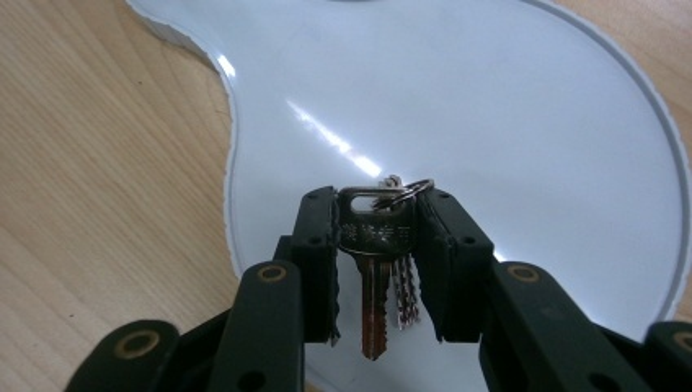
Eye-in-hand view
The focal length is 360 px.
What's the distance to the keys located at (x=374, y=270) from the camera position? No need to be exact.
0.10 meters
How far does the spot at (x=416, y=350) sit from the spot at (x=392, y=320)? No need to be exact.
0.02 meters
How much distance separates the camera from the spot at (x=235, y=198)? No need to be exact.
0.13 meters
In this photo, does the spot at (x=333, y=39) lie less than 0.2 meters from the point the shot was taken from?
yes
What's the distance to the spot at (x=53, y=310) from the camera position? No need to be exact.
0.15 meters
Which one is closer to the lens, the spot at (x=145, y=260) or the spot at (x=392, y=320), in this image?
the spot at (x=392, y=320)
